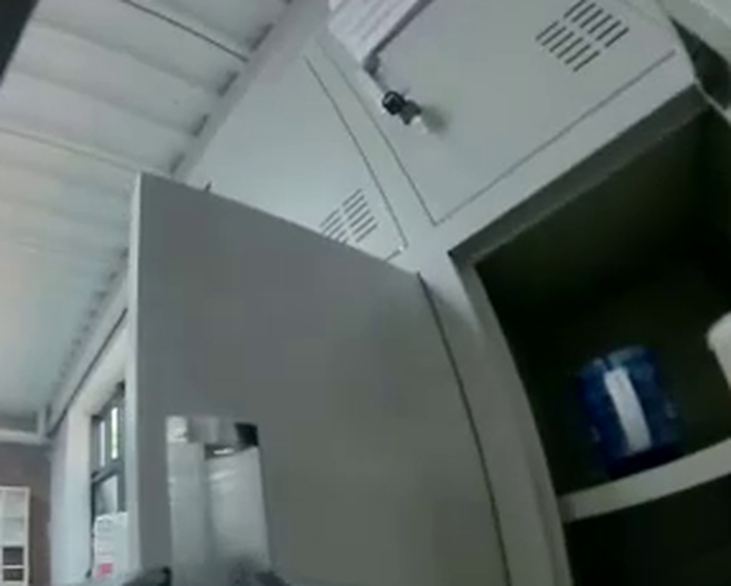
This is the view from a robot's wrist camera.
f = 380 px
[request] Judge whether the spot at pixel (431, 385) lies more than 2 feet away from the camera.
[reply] No.
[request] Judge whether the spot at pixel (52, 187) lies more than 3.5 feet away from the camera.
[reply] Yes.
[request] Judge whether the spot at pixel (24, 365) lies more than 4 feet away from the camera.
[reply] Yes.
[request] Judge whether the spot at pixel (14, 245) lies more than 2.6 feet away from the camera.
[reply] Yes.
